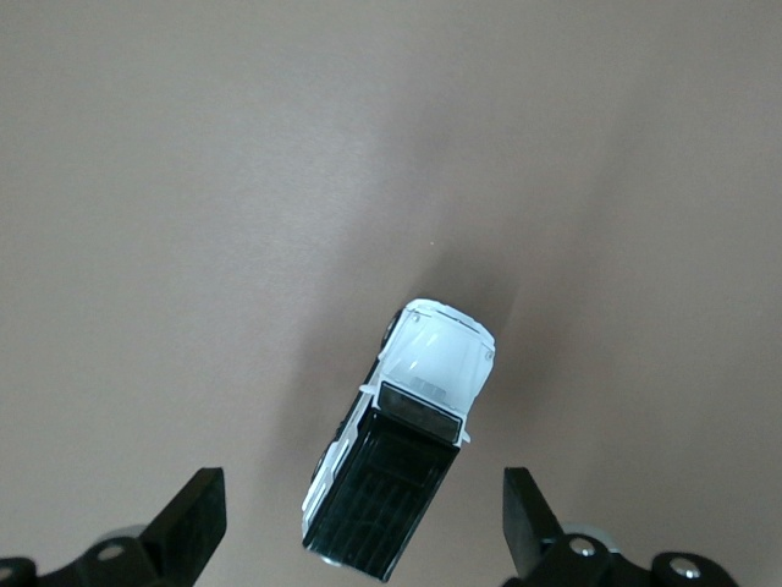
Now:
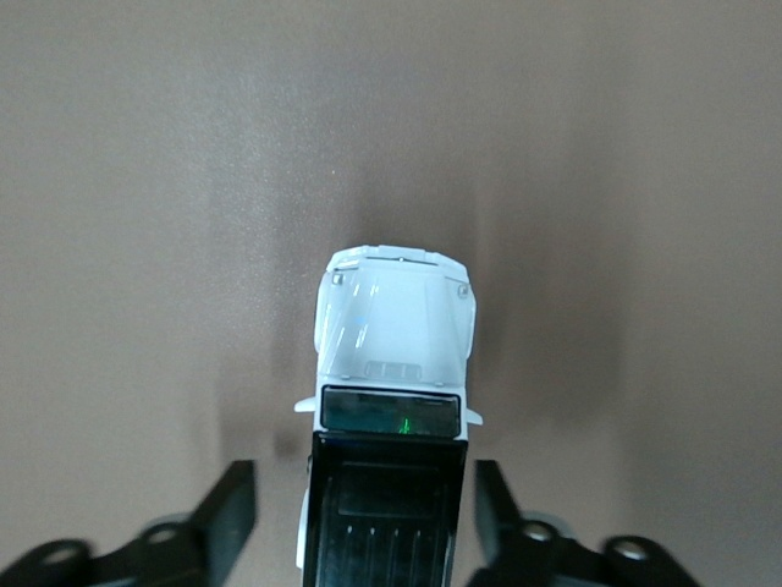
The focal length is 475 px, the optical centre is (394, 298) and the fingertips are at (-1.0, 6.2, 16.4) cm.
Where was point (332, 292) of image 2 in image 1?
[409, 325]
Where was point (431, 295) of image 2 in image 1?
[469, 351]
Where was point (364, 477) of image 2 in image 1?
[391, 446]
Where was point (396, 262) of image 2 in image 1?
[454, 321]
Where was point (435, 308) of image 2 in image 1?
[468, 361]
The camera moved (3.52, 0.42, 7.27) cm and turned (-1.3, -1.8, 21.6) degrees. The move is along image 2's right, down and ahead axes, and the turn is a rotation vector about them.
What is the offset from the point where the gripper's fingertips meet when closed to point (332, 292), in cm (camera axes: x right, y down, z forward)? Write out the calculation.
In image 1: (409, 325)
Lens distortion: small
Without the rotation = (409, 325) rotated by (1.3, 1.8, -21.6) degrees = (430, 304)
Parallax in x = 430 − 332 = 98 px
Pixels from centre = 430 − 394 = 36 px
Depth = (focal length × move right − pixels from centre × move ahead) / parallax = (475 × 3.52 − 36 × 7.27) / 98 = (1672 − 261.72) / 98 = 1410.28 / 98 = 14.4 cm
Right of the camera = (x − centre x) × depth / focal length = (332 − 394) × 14.4 / 475 = -1.9 cm
Down from the camera = (y − centre y) × depth / focal length = (292 − 298) × 14.4 / 475 = -0.2 cm
Offset = (right, down, depth) − fingertips = (-1.9, -0.2, 14.4) − (-1.0, 6.2, 16.4) = (-0.9, -6.4, -2.0) cm
Is that point where the fingertips would close? no
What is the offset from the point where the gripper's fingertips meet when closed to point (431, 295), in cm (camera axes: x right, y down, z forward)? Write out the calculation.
In image 1: (469, 351)
Lens distortion: small
Without the rotation = (469, 351) rotated by (1.3, 1.8, -21.6) degrees = (496, 306)
Parallax in x = 496 − 431 = 65 px
Pixels from centre = 496 − 394 = 102 px
Depth = (focal length × move right − pixels from centre × move ahead) / parallax = (475 × 3.52 − 102 × 7.27) / 65 = (1672 − 741.54) / 65 = 930.46 / 65 = 14.3 cm
Right of the camera = (x − centre x) × depth / focal length = (431 − 394) × 14.3 / 475 = 1.1 cm
Down from the camera = (y − centre y) × depth / focal length = (295 − 298) × 14.3 / 475 = -0.1 cm
Offset = (right, down, depth) − fingertips = (1.1, -0.1, 14.3) − (-1.0, 6.2, 16.4) = (2.1, -6.3, -2.1) cm
Is that point where the fingertips would close? no
